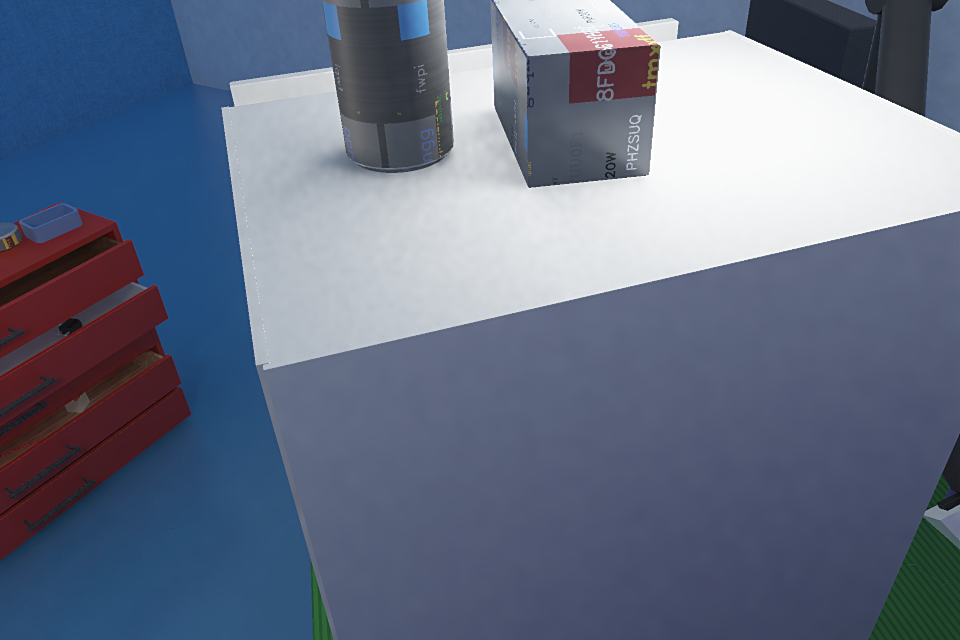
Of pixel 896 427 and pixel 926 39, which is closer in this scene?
pixel 896 427

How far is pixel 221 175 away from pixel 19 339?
1898 mm

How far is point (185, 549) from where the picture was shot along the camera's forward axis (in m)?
1.724

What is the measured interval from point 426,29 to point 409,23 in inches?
0.45

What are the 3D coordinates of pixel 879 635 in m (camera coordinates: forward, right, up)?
(0.785, 0.410, -0.323)

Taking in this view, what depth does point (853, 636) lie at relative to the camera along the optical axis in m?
0.628

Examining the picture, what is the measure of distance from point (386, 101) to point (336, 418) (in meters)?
0.185

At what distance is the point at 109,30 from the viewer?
3883 millimetres

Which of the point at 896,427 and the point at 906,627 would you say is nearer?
the point at 896,427

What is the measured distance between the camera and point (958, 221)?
386 millimetres

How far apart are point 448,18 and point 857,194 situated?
3116 millimetres

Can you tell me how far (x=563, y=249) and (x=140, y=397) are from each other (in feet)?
5.839

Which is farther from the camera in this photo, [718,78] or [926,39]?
[926,39]

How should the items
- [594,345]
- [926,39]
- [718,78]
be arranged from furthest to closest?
[926,39] > [718,78] > [594,345]

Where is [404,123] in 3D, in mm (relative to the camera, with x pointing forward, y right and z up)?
(428, -42, 110)

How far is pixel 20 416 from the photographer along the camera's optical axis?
1701mm

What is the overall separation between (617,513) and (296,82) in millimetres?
427

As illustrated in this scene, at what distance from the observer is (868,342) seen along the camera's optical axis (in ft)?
1.370

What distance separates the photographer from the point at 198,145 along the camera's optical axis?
11.930 feet

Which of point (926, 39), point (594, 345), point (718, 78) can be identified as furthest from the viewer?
point (926, 39)

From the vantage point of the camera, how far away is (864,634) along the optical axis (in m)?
0.633

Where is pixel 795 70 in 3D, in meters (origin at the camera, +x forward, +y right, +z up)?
(0.558, 0.230, 0.182)

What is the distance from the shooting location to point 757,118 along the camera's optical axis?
0.489 meters
